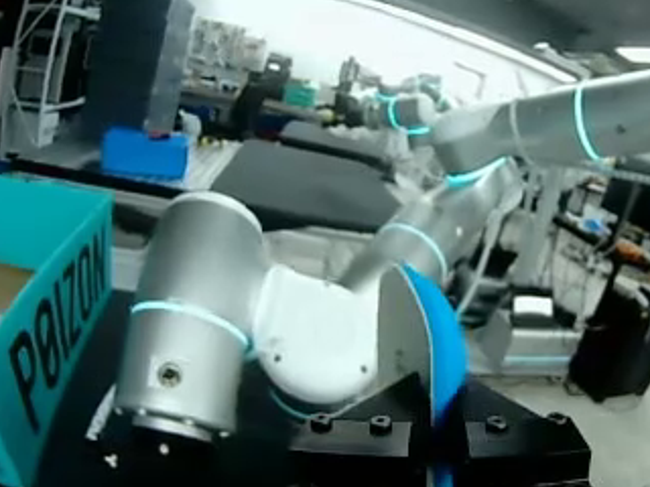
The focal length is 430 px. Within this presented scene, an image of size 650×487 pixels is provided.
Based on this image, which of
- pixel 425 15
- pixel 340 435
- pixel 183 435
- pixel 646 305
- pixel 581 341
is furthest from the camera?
pixel 425 15

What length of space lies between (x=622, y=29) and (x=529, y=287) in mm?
3635

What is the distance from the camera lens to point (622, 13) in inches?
120.33

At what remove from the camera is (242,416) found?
47.7 centimetres

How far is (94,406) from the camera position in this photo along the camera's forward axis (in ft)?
1.37

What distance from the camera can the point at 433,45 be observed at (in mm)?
4542

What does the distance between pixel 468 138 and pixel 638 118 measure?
0.24m

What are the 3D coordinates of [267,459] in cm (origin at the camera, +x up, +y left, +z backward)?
(-22.8, 7.3, -41.8)

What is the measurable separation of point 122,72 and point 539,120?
1.82 m

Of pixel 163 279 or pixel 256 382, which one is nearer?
pixel 163 279

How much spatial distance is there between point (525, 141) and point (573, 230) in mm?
1879

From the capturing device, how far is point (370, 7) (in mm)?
4446

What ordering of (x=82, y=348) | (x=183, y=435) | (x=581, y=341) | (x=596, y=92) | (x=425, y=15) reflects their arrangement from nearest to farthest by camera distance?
(x=183, y=435) < (x=596, y=92) < (x=82, y=348) < (x=581, y=341) < (x=425, y=15)

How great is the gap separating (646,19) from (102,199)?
180.85 inches

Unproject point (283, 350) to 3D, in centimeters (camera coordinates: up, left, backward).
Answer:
(-8.3, 3.5, -33.0)

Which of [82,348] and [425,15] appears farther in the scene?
[425,15]

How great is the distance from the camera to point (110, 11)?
5.301 feet

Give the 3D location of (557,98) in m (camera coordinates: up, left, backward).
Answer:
(0.177, -0.272, -0.438)

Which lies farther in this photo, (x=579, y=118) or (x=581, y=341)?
(x=581, y=341)

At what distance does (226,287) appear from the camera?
12.28 inches

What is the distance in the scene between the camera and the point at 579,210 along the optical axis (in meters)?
2.18

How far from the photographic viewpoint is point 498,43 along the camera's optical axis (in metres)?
4.33

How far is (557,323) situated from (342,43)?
398.7cm
